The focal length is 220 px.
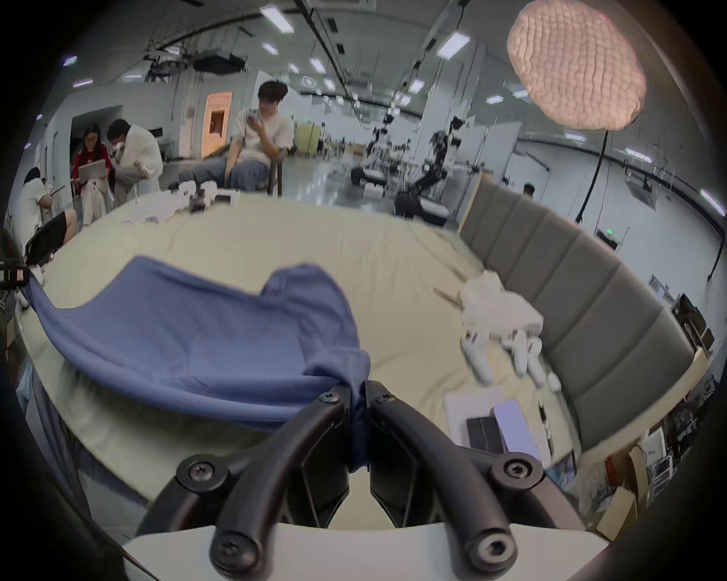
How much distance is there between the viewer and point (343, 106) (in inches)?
206.53

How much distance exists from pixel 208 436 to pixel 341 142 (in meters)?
7.791

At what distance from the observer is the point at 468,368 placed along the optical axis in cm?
39.1

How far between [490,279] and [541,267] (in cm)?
18.6

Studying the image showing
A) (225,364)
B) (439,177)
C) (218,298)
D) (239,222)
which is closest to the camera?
(225,364)

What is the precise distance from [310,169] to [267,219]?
4.853 meters

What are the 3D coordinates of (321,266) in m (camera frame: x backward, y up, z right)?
(-0.554, 0.064, -0.110)

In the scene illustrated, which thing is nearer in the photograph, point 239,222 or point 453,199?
point 239,222

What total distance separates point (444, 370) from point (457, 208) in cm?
351.5

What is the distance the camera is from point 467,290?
1.941ft

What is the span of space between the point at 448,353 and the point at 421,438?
39.9 centimetres

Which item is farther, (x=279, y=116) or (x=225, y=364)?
(x=279, y=116)

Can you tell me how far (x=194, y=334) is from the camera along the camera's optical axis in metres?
0.294

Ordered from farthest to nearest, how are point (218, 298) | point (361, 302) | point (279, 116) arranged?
point (279, 116) → point (361, 302) → point (218, 298)

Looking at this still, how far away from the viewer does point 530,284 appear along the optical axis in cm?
56.2

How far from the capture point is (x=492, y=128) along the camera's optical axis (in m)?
2.175

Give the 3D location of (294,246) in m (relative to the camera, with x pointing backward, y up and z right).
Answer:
(-0.608, 0.133, -0.205)

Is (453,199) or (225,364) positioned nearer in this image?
(225,364)

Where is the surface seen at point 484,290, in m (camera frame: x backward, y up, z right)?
(-0.570, 0.003, 0.356)

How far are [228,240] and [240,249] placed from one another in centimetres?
8.1

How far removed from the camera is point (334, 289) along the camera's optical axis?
1.529ft

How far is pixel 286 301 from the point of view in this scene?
40.8 centimetres

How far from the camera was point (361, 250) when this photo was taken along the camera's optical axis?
0.672 meters
